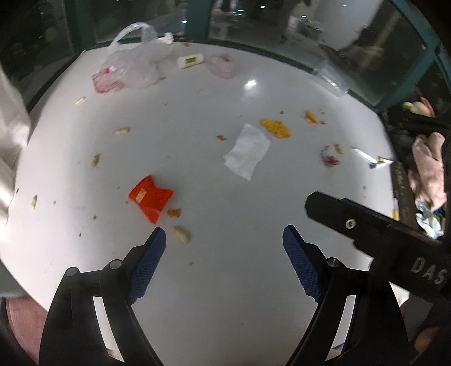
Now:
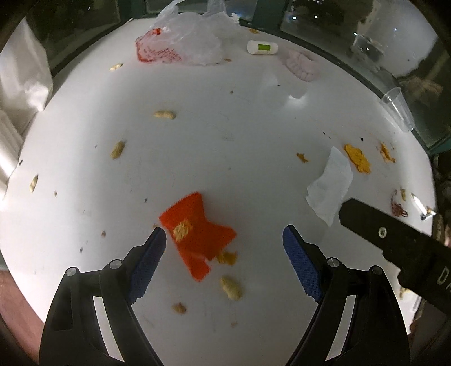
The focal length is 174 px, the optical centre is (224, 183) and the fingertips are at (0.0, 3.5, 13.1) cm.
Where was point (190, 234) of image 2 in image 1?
[145, 196]
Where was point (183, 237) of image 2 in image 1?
[142, 199]
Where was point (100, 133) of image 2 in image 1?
[80, 152]
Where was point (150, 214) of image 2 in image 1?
[122, 196]
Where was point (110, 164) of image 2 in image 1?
[92, 171]
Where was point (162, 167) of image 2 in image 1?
[126, 165]
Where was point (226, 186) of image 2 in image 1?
[167, 167]
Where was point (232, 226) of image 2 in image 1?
[173, 189]
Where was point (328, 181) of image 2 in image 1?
[242, 149]
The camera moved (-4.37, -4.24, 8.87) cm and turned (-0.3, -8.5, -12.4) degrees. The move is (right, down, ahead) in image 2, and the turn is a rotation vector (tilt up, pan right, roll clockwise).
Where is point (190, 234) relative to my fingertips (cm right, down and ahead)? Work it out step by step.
Same point in image 1: (145, 196)
Lens distortion: small
With the camera's turn undone = (145, 196) rotated by (0.3, 8.5, 12.4) degrees = (173, 181)
Disparity in y = 181 - 234 = -53 px
Pixels from centre = 181 - 183 = -2 px
Depth = (focal length * move down - pixels from centre * move ahead) / disparity = (174 * (-4.24) - (-2) * 8.87) / (-53) = (-737.76 - (-17.74)) / (-53) = -720.02 / (-53) = 13.6 cm
Right of the camera: about -2.8 cm
Down from the camera: about 4.2 cm
From the fingertips = (right, down, depth) - fingertips = (-2.8, 4.2, 13.6) - (0.0, 3.5, 13.1) = (-2.8, 0.7, 0.5) cm
Would closing now pinch that exact spot? maybe
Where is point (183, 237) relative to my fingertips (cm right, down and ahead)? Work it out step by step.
Same point in image 1: (142, 199)
Lens distortion: small
With the camera's turn undone = (142, 199) rotated by (0.3, 8.5, 12.4) degrees = (170, 183)
Disparity in y = 183 - 237 = -54 px
Pixels from centre = 183 - 183 = 0 px
Depth = (focal length * move down - pixels from centre * move ahead) / disparity = (174 * (-4.24) - 0 * 8.87) / (-54) = (-737.76 - 0) / (-54) = -737.76 / (-54) = 13.7 cm
Right of the camera: about -3.4 cm
Down from the camera: about 4.5 cm
From the fingertips = (right, down, depth) - fingertips = (-3.4, 4.5, 13.7) - (0.0, 3.5, 13.1) = (-3.4, 1.0, 0.6) cm
Would closing now pinch that exact spot? maybe
